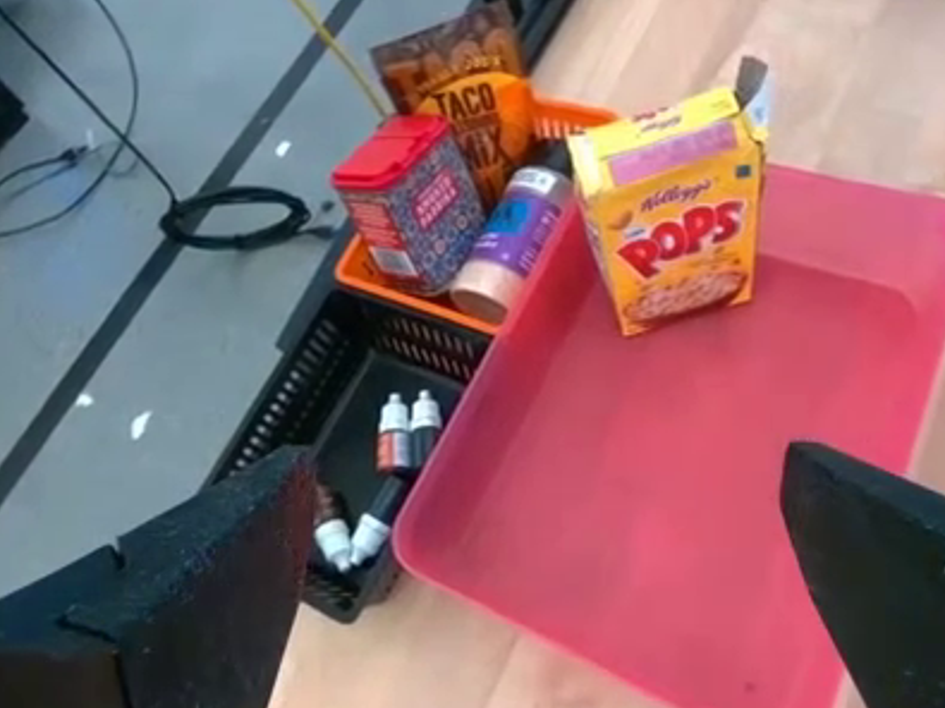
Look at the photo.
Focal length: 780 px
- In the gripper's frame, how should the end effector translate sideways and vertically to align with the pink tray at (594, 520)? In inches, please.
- 2.0 inches to the right, then 6.5 inches down
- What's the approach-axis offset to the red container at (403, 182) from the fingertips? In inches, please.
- approx. 12.2 inches
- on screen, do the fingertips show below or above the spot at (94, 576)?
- above
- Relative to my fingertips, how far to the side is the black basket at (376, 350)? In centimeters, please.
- 6.7 centimeters to the left
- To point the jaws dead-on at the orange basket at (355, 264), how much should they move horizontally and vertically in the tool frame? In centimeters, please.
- 7.7 centimeters to the left, then 5.7 centimeters down
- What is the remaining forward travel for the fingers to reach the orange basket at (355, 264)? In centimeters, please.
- approx. 33.0 centimeters
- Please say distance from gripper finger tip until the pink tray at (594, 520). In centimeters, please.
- approx. 29.3 centimeters
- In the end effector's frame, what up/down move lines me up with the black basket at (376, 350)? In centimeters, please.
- 11.1 centimeters down
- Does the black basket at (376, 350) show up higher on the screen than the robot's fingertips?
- yes
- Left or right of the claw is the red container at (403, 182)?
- left
